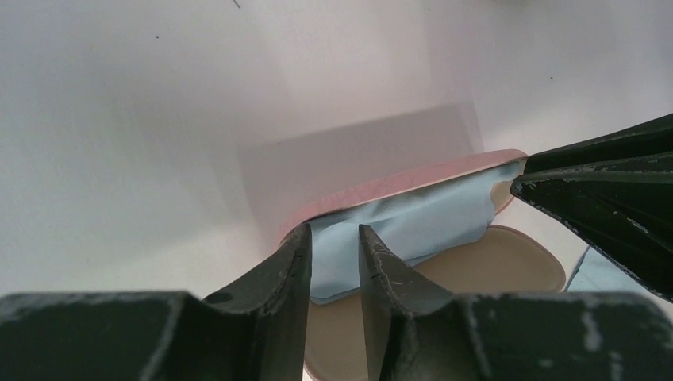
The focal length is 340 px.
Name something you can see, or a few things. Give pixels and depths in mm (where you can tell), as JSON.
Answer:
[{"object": "open pink case", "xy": [396, 178]}, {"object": "light-blue cloth", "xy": [413, 218], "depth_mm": 187}]

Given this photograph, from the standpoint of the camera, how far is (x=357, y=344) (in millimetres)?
160

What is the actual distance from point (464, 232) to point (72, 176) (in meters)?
0.211

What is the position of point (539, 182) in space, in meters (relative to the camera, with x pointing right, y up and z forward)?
(0.098, 0.005, 0.166)

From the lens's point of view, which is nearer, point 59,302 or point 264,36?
point 59,302

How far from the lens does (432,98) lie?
0.730ft

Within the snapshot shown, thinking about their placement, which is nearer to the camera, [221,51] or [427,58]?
[221,51]

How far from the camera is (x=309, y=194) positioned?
19.7cm

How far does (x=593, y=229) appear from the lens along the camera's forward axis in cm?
16.2

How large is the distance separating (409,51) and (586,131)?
0.558 ft

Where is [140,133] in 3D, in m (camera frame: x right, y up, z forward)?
(-0.097, 0.029, 0.166)

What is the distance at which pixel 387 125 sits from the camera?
21.2cm

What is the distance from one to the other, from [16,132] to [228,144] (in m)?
0.089

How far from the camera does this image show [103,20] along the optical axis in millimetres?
159

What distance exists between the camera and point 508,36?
242 millimetres

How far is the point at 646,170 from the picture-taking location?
131mm

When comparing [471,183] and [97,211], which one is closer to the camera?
[97,211]

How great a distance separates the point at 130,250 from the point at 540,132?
11.02 inches
